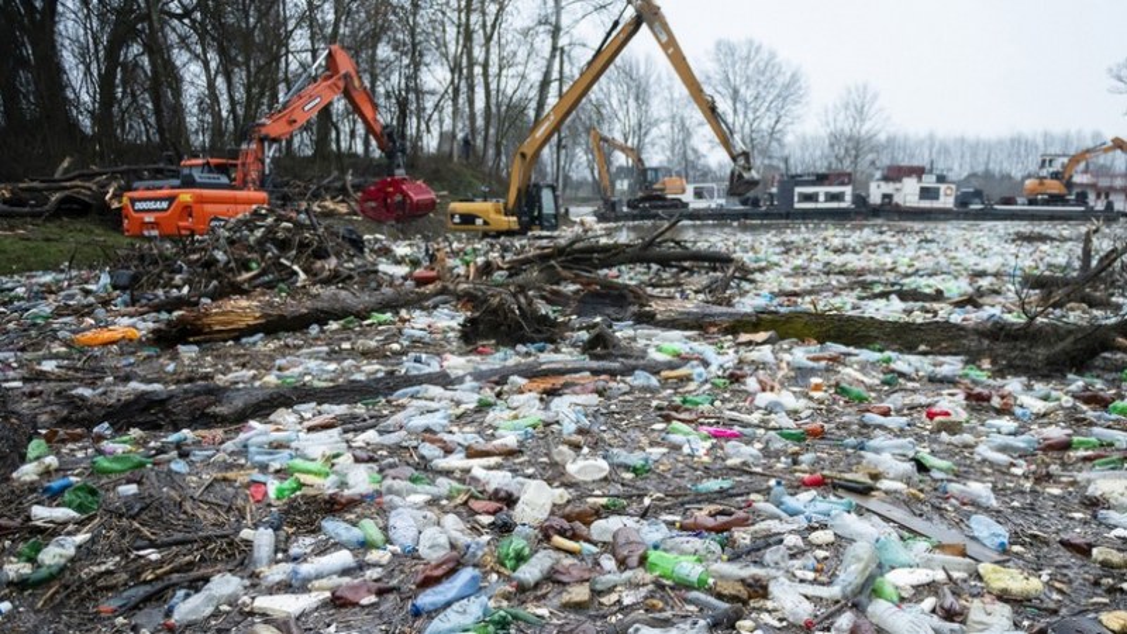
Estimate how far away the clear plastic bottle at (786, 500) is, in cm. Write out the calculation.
Opposite edges: (771, 483), (803, 514)
True span ≈ 16.0 cm
Span in the image = sqrt((803 - 771)^2 + (514 - 483)^2) = 45 px
Focal length ≈ 760 px
Distance from the camera = focal length * true span / span in the image = 760 * 16.0 / 45 = 270.2 cm
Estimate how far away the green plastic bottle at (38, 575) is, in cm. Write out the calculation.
Opposite edges: (18, 584), (65, 564)
True span ≈ 15.5 cm
Span in the image = sqrt((65 - 18)^2 + (584 - 564)^2) = 51 px
Distance from the camera = focal length * true span / span in the image = 760 * 15.5 / 51 = 231.0 cm
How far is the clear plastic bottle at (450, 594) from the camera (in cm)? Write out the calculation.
Opposite edges: (410, 611), (482, 575)
True span ≈ 22.6 cm
Span in the image = sqrt((482 - 410)^2 + (611 - 575)^2) = 80 px
Distance from the camera = focal length * true span / span in the image = 760 * 22.6 / 80 = 214.7 cm
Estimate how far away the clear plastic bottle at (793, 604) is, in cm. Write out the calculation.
Opposite edges: (771, 579), (810, 624)
True span ≈ 16.2 cm
Span in the image = sqrt((810 - 771)^2 + (624 - 579)^2) = 60 px
Distance from the camera = focal length * true span / span in the image = 760 * 16.2 / 60 = 205.2 cm
